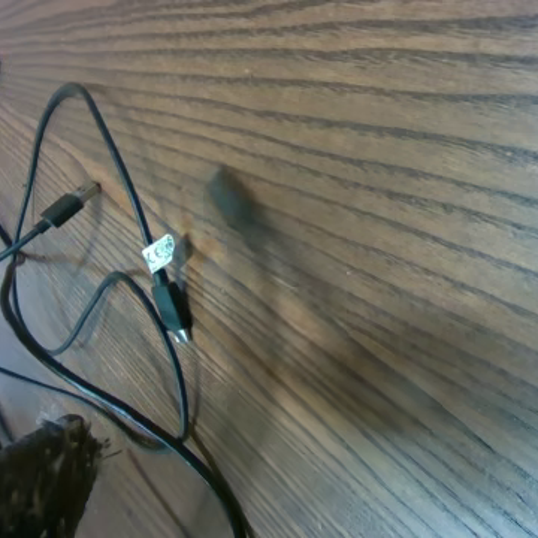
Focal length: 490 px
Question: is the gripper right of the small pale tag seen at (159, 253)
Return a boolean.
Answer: True

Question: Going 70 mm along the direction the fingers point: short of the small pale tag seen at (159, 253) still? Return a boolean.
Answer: True

